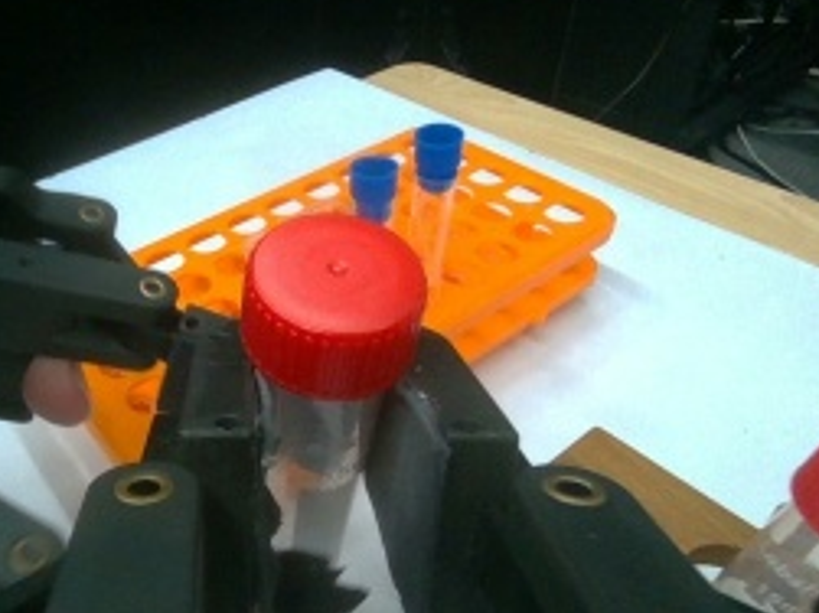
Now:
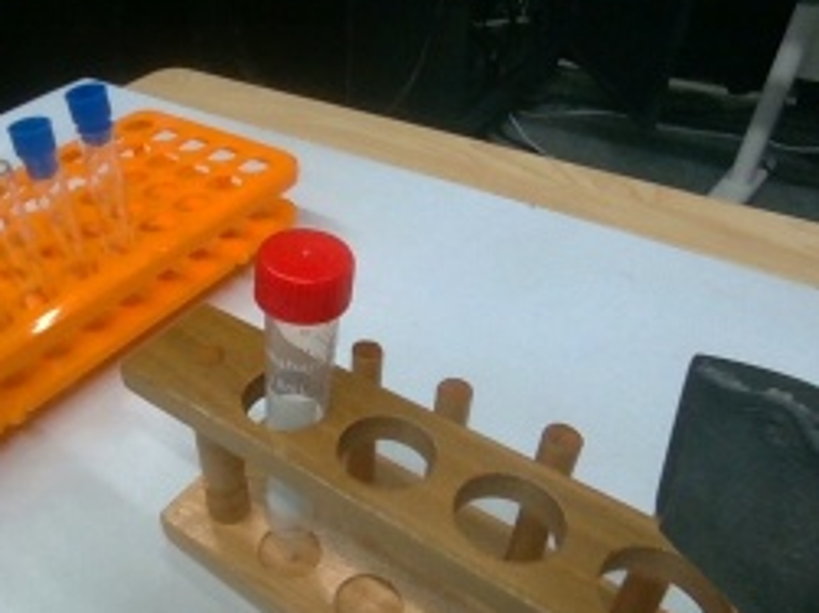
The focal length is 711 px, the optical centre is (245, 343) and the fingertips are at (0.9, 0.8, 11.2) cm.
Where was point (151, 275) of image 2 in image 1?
[454, 335]
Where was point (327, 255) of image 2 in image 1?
out of view
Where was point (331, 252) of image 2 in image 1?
out of view
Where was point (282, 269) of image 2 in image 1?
out of view
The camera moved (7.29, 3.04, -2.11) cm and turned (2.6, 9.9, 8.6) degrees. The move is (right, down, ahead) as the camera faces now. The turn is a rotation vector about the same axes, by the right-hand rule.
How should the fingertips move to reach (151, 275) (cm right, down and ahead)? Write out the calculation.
Same point in image 1: (454, 335)
Lens distortion: small
With the camera's turn undone = (454, 335) rotated by (-2.6, -9.9, -8.6) degrees = (325, 346)
Shift in x = 325 - 151 = 174 px
Pixels from centre = 325 - 245 = 80 px
Depth = (focal length * move right - pixels from centre * move ahead) / shift = (711 * 7.29 - 80 * (-2.11)) / 174 = (5183.19 - (-168.8)) / 174 = 5351.99 / 174 = 30.8 cm
Right of the camera = (x - centre x) * depth / focal length = (151 - 245) * 30.8 / 711 = -4.1 cm
Down from the camera = (y - centre y) * depth / focal length = (275 - 343) * 30.8 / 711 = -2.9 cm
From the fingertips = (right, down, depth) - fingertips = (-4.1, -2.9, 30.8) - (0.9, 0.8, 11.2) = (-5.0, -3.7, 19.6) cm
If I closed now, would that point be between the fingertips? no
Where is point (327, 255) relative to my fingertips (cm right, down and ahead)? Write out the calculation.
Same point in image 1: out of view, so can't triangulate
Depth by eye ≈ 14.6 cm
Right of the camera = (x - centre x) * depth / focal length = (327 - 245) * 14.6 / 711 = 1.7 cm
Down from the camera = (y - centre y) * depth / focal length = (255 - 343) * 14.6 / 711 = -1.8 cm
From the fingertips = (right, down, depth) - fingertips = (1.7, -1.8, 14.6) - (0.9, 0.8, 11.2) = (0.8, -2.6, 3.4) cm
If I closed now, would that point be between the fingertips? no
